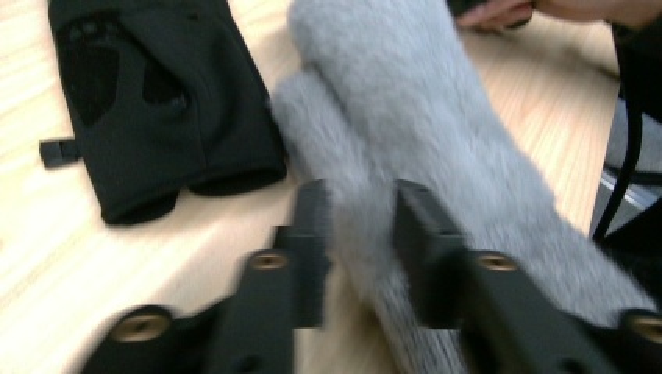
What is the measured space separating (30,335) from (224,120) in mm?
115

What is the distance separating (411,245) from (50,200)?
15.8 cm

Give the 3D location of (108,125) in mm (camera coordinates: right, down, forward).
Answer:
(-101, -28, 152)

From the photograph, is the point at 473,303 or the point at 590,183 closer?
the point at 473,303

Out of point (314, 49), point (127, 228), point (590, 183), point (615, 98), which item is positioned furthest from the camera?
point (615, 98)

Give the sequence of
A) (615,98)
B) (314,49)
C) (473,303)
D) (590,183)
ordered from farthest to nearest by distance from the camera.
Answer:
(615,98) → (590,183) → (314,49) → (473,303)

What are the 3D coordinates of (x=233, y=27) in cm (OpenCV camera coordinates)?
(-5.9, -9.6, 20.3)

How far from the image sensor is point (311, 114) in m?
0.17

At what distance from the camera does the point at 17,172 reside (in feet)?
0.49

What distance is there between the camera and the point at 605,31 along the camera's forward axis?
34.2cm

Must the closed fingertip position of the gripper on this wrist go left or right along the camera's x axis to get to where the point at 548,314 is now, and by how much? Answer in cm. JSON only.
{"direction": "right", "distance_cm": 2.6}

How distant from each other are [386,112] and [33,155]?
16.6cm

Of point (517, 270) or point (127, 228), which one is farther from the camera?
point (127, 228)

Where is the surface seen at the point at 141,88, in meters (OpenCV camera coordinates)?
(-0.093, -0.049, 0.165)

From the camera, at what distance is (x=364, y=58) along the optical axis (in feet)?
0.56

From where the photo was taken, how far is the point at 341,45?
0.577 feet

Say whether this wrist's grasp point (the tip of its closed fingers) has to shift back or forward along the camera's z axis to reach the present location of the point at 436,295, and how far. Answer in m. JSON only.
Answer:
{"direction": "back", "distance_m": 0.036}

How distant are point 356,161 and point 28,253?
14.4cm

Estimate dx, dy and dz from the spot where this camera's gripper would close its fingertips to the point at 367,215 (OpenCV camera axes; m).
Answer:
(0.006, 0.005, 0.032)

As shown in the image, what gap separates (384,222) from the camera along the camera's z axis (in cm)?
14.7

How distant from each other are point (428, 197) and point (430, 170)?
63 millimetres

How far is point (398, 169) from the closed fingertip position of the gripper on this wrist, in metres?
0.05

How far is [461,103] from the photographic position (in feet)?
0.58

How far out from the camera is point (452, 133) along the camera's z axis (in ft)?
0.54

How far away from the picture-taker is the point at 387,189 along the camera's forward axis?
152 millimetres

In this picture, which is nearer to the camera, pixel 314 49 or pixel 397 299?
pixel 397 299

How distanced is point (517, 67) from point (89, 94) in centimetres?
29.9
